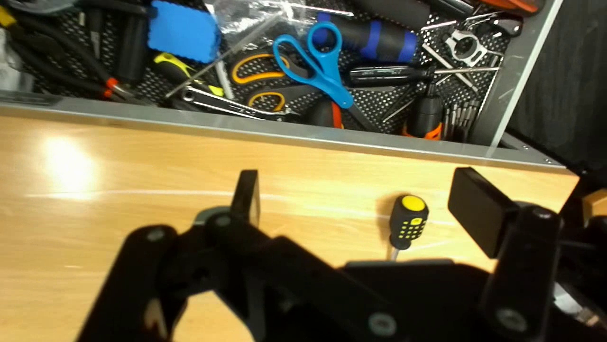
### How distant is the spot at 169,32 from the blue block at 184,30 in mm? Number only.
18

### If you stretched a string from the spot at 256,72 straight to the spot at 136,144, how long would it be in mm? Number only.
194

### Give the depth of the blue block at 184,30 relative to the camera. In mm, please. Number only.
407

